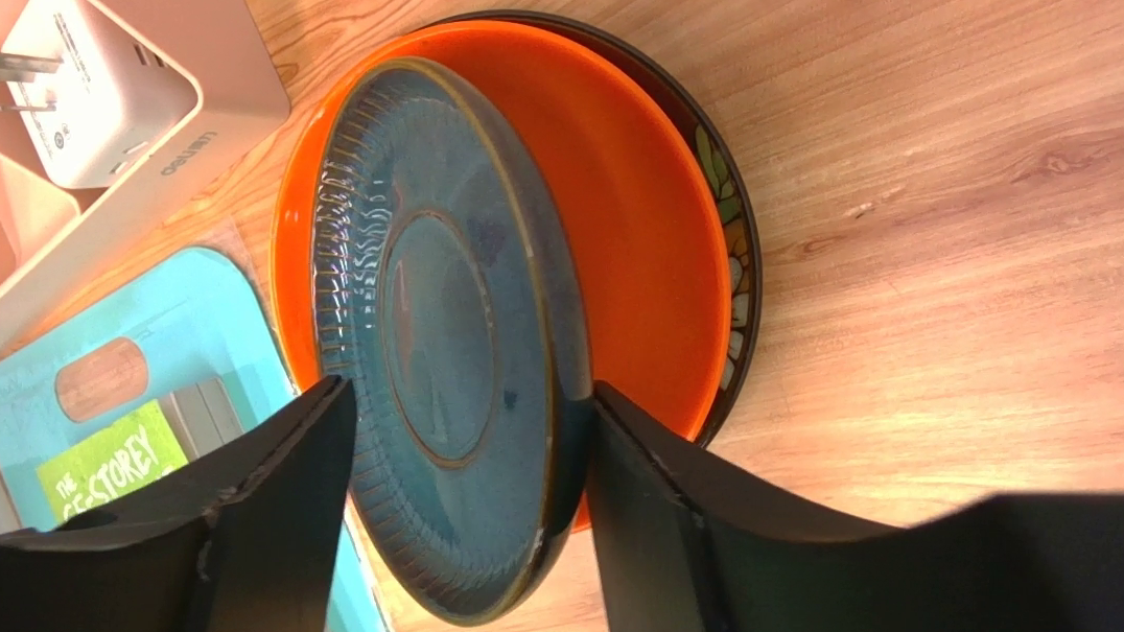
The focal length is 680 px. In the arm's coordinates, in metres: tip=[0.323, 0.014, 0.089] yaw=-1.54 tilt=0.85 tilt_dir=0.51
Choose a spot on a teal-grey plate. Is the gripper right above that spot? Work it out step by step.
Teal-grey plate: at (446, 304)
Spot straight below the gripper: (459, 394)
Gap right in the image ≈ -0.004 m
Gap up in the image ≈ 0.019 m
Image right, in the arm's axes = (cos(yaw), sin(yaw)) = (cos(-1.54), sin(-1.54)) = (0.031, -1.000)
Image up, in the arm's axes = (-sin(yaw), cos(yaw)) = (1.000, 0.031)
Move = gap right * image right + gap up * image up = -0.004 * (0.031, -1.000) + 0.019 * (1.000, 0.031) = (0.019, 0.005) m
New position = tip + move = (0.323, 0.014) + (0.019, 0.005) = (0.342, 0.019) m
Distance to move = sqrt(0.019^2 + 0.005^2) = 0.01965 m
Lined up (within 0.02 m)? 0.01965 < 0.02, so yes
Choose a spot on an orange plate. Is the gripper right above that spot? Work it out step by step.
Orange plate: at (650, 256)
Spot straight below the gripper: (459, 394)
Gap right in the image ≈ 0.035 m
Gap up in the image ≈ 0.029 m
Image right, in the arm's axes = (cos(yaw), sin(yaw)) = (cos(-1.54), sin(-1.54)) = (0.031, -1.000)
Image up, in the arm's axes = (-sin(yaw), cos(yaw)) = (1.000, 0.031)
Move = gap right * image right + gap up * image up = 0.035 * (0.031, -1.000) + 0.029 * (1.000, 0.031) = (0.030, -0.034) m
New position = tip + move = (0.323, 0.014) + (0.030, -0.034) = (0.353, -0.020) m
Distance to move = sqrt(0.030^2 + (-0.034)^2) = 0.045 m
Lined up (within 0.02 m)? 0.045 >= 0.02, so no
